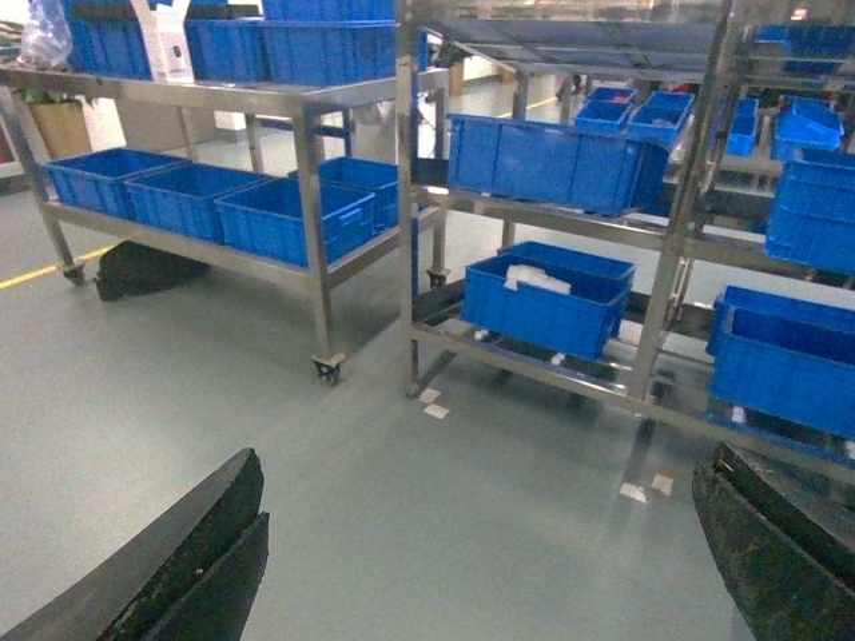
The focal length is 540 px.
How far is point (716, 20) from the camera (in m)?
0.908
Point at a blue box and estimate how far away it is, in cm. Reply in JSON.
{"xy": [262, 217], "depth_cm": 162.4}
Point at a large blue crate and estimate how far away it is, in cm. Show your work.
Pixel: (609, 174)
Opposite edges: (549, 201), (560, 126)
Apparent size = √((560 - 549)² + (201 - 126)²) = 76 px
Physical size ≈ 16.4 cm
Distance from the camera = focal length · physical size / apparent size = 540 · 16.4 / 76 = 116.5 cm
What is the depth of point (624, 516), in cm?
132.3
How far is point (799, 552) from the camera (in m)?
0.077
